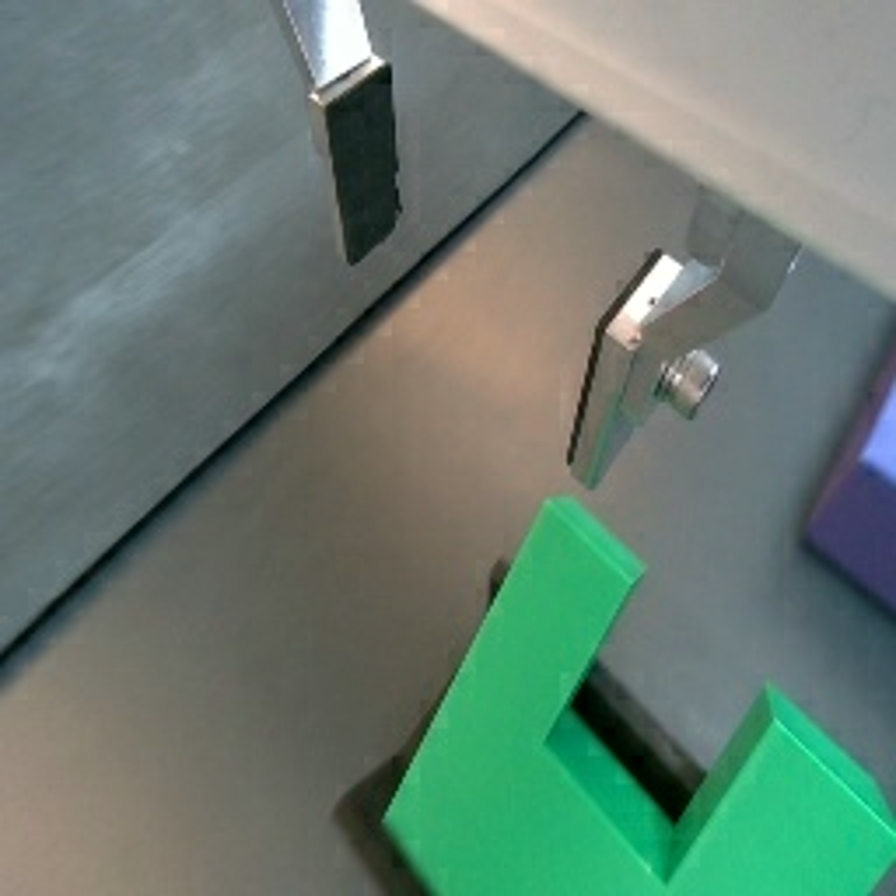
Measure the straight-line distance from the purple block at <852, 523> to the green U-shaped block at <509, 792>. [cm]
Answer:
17.4 cm.
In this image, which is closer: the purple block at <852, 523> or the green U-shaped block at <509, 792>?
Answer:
The green U-shaped block.
